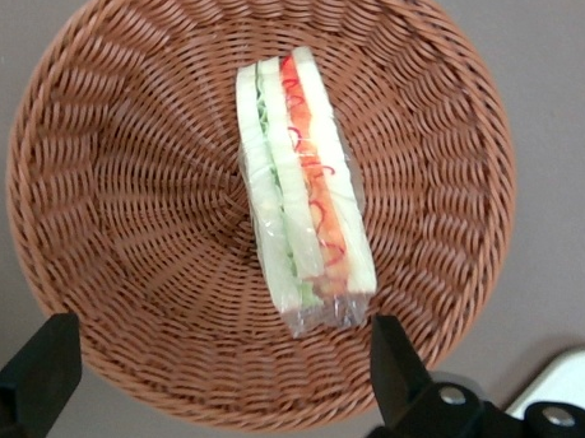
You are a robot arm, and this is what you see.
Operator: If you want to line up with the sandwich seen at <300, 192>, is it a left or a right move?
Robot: right
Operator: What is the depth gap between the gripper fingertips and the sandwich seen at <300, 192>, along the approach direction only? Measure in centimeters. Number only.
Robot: 7.4
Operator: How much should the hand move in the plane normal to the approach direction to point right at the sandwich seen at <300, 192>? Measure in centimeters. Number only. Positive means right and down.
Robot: [2.9, -2.7]
